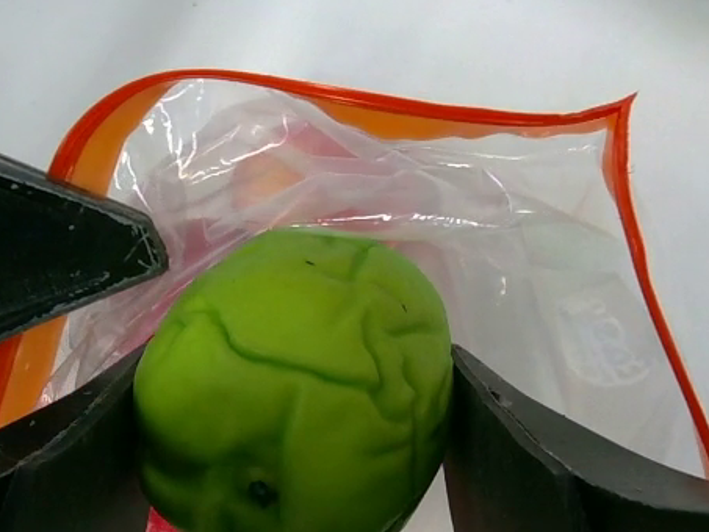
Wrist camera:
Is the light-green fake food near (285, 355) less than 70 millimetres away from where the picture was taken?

No

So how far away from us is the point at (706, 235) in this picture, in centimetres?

24.2

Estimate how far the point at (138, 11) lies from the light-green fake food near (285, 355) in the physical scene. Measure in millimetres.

365

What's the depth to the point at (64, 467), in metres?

0.080

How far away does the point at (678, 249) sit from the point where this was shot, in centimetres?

24.4

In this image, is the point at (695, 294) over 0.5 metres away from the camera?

No

